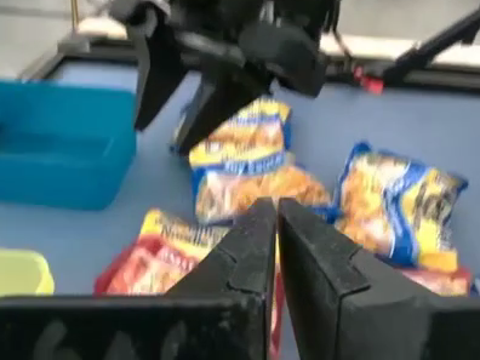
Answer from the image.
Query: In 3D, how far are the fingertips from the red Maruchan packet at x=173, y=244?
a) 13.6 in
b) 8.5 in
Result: b
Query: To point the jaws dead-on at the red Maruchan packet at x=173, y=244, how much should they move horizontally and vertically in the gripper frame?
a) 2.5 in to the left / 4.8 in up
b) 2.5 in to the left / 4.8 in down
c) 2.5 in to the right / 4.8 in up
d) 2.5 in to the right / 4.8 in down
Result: b
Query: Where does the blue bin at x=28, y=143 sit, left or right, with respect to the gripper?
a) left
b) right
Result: a
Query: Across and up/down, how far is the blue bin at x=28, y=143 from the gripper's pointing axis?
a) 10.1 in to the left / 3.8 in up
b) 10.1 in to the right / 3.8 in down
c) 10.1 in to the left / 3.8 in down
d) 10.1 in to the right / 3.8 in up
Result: c
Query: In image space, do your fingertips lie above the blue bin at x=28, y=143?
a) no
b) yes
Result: a
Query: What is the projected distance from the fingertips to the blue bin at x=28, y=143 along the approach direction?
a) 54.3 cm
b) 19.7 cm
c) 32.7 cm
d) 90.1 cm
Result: c
